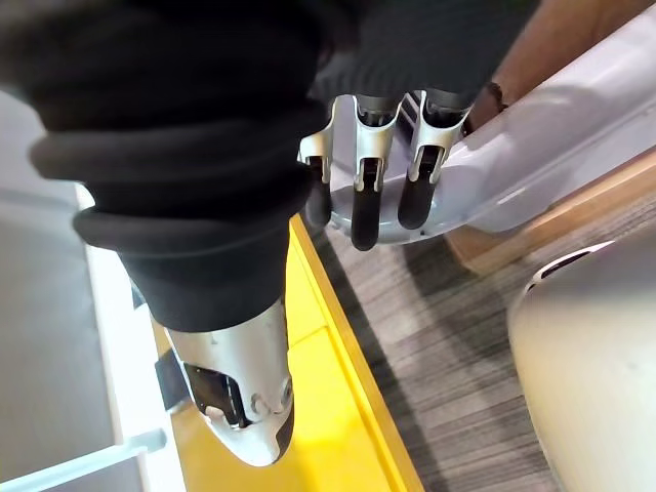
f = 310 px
**Find the distance between the surface at (37, 324) and the surface at (77, 271). Report lengths in inches. Number only.**
8.6

**the surface at (496, 159) vs the surface at (77, 271), which is further away**
surface at (77, 271)

**Estimate the camera's range to the surface at (417, 85). Report lengths in inches. Number only.**
2.6

**Estimate how far from the lens the surface at (37, 324) is. Report lengths in inches. Number only.**
34.3

**What's the depth to the surface at (463, 193) (inches)? Number only.**
5.4

